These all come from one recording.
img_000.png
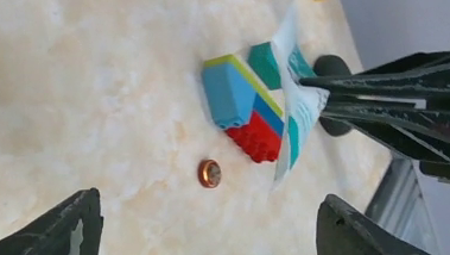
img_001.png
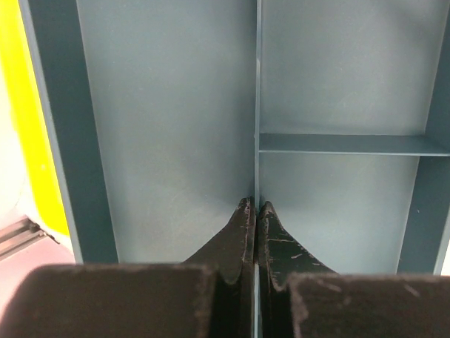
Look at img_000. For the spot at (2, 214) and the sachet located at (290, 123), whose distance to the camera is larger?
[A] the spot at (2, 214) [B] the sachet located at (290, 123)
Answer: A
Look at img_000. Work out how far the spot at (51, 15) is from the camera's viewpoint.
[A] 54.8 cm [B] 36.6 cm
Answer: B
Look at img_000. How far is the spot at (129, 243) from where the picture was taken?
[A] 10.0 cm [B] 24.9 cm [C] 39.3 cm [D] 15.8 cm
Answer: C
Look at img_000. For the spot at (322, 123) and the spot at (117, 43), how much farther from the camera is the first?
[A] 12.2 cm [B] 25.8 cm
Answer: B
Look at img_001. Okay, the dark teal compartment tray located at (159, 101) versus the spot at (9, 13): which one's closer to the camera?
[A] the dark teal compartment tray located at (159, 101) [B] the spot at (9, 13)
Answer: A
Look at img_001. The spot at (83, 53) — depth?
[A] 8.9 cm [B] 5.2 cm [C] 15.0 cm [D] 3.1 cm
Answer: C
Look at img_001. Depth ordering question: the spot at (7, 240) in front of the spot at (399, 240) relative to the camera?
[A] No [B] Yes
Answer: A
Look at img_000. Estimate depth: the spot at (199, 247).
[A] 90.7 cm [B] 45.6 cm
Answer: B
